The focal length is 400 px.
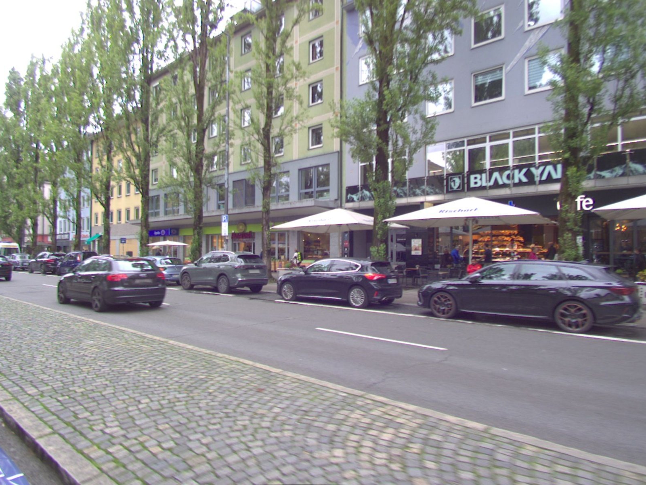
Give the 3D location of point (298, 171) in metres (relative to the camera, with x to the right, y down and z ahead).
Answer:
(-1.69, -4.76, 27.88)

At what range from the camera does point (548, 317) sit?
8671mm

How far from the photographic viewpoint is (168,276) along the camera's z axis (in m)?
9.50

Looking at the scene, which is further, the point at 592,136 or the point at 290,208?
the point at 290,208

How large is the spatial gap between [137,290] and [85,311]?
2498mm

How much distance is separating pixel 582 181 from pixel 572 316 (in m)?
6.46

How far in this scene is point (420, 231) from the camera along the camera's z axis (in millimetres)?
22188

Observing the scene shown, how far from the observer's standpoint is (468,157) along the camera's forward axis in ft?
85.0

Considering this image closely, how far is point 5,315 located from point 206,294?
25.3 ft

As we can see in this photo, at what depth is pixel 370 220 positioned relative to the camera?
1961 cm

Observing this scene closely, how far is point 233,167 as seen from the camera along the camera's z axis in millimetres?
32616

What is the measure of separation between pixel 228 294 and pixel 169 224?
23.7m

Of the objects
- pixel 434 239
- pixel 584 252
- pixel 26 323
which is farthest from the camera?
pixel 434 239

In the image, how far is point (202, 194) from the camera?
2516 cm

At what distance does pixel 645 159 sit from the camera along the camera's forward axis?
1529cm

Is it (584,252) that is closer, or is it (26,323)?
(26,323)

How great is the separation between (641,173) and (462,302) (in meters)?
10.8

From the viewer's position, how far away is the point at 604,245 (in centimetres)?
1749

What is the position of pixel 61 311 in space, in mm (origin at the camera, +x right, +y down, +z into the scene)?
(-6963, 1771, 10372)

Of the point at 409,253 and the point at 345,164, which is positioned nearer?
the point at 409,253

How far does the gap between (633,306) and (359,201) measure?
16.1 metres

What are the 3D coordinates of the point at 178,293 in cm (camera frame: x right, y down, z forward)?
(-348, 120, 953)

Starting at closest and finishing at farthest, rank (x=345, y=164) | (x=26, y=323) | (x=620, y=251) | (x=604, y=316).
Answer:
(x=26, y=323) → (x=604, y=316) → (x=620, y=251) → (x=345, y=164)
